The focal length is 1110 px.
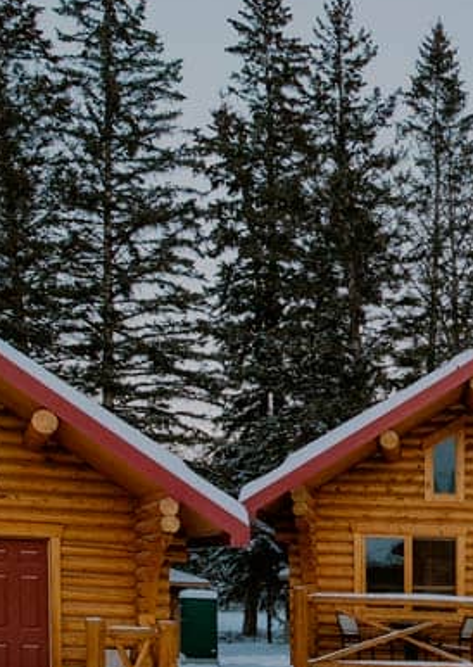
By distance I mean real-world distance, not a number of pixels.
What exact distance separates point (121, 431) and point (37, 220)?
16113mm

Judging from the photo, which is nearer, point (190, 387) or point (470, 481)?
point (470, 481)

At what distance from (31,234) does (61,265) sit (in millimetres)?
1070

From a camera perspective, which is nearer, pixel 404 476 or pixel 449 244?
pixel 404 476

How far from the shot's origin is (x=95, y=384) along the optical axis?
27.7 metres

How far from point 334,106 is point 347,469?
17189mm

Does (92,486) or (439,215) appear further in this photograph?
(439,215)

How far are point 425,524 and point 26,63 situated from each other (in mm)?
18008

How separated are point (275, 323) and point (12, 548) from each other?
1790 cm

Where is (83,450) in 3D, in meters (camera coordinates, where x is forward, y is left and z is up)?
(13.53, 1.85, -1.41)

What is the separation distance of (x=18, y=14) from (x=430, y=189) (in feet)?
40.7

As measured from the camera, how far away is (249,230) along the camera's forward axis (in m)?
30.9

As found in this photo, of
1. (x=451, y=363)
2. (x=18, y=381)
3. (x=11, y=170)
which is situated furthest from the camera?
(x=11, y=170)

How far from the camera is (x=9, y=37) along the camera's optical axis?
28.9 meters

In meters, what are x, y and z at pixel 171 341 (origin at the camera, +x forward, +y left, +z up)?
(28.54, 1.66, -0.20)

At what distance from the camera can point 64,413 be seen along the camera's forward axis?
1257cm

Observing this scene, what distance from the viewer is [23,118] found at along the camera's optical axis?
91.4ft

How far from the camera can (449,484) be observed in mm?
17199

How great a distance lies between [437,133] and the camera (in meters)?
32.0

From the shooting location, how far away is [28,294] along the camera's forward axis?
27181 mm

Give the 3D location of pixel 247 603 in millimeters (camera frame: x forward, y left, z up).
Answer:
(30719, -304, -7361)

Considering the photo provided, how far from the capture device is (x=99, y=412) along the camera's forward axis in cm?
1299

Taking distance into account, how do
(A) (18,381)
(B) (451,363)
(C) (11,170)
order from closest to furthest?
(A) (18,381)
(B) (451,363)
(C) (11,170)
